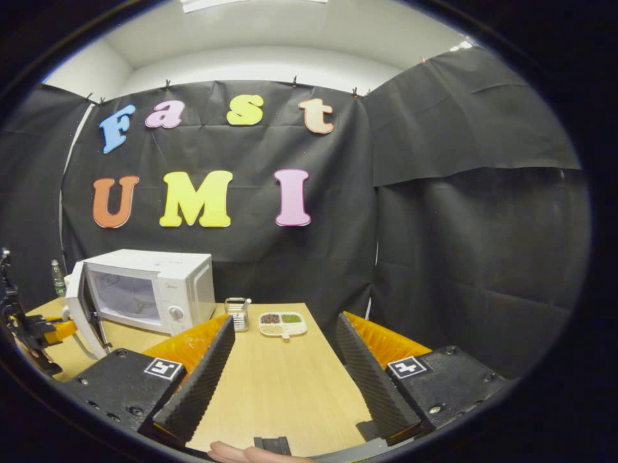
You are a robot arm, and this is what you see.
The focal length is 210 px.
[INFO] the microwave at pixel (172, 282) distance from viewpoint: 16.6 in
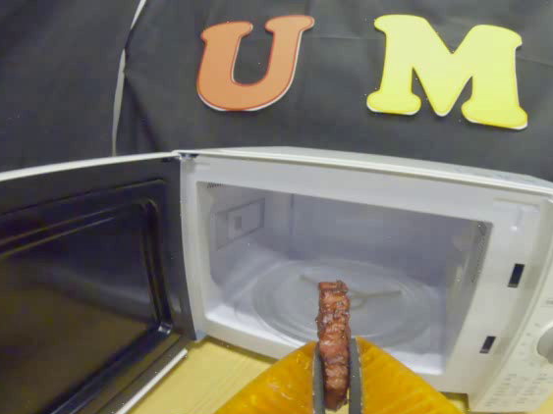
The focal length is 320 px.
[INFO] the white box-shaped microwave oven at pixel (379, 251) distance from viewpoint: 20.3 in
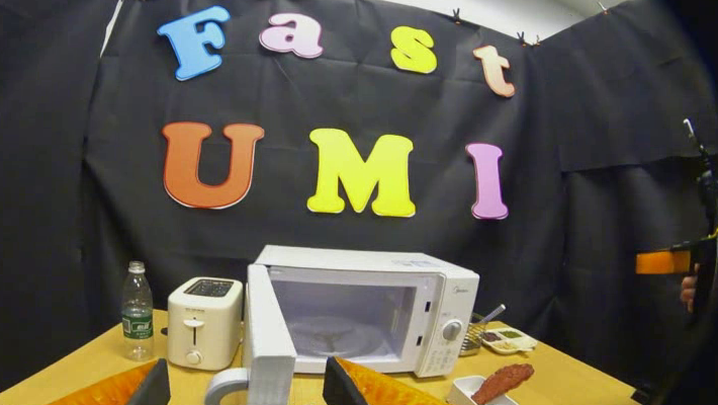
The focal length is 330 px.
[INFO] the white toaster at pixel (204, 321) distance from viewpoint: 17.7 in
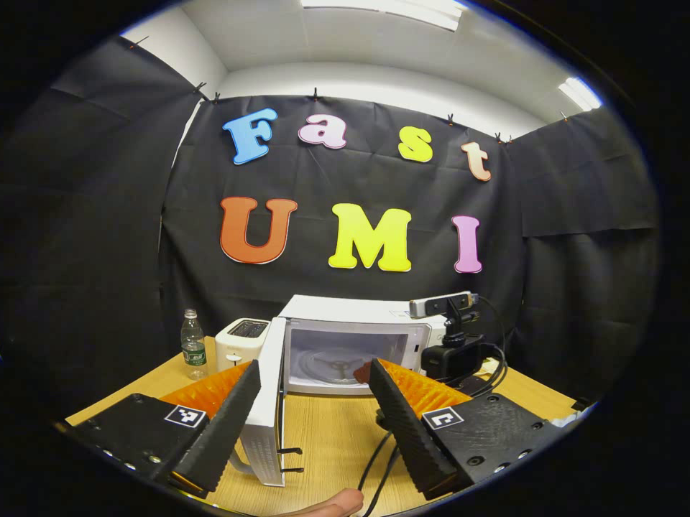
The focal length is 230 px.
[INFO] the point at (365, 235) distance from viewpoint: 34.7 in
